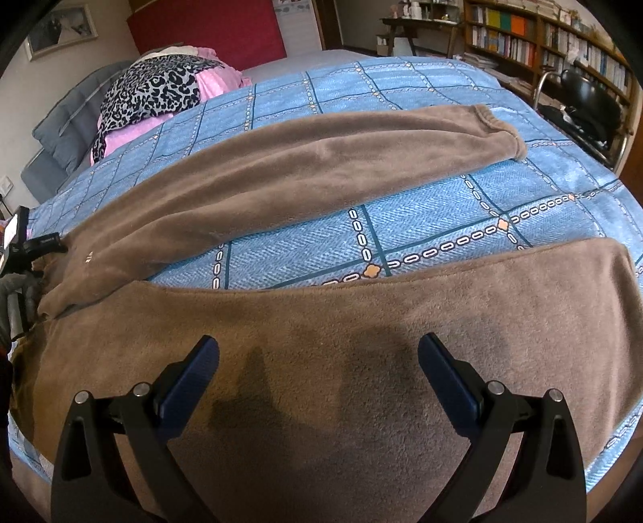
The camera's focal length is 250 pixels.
- Estimate how far from the lens the spot at pixel (481, 84) is. (Unit: cm)
= 37.7
- Going by depth from the camera, is the spot at pixel (354, 186) the nearer one relative to the spot at pixel (262, 100)? (Y/N)
= Y
- Would you say the spot at pixel (222, 447) or the spot at pixel (463, 259) is farther from the camera?
= spot at pixel (463, 259)
- farther from camera: the spot at pixel (321, 208) or the spot at pixel (410, 445)?
= spot at pixel (321, 208)
- Kindly provide the distance between the spot at pixel (354, 186) and the spot at pixel (262, 100). (Unit: cm)
= 38.4
- distance from the spot at pixel (222, 447) to the spot at pixel (321, 208) (cm)?
= 20.4
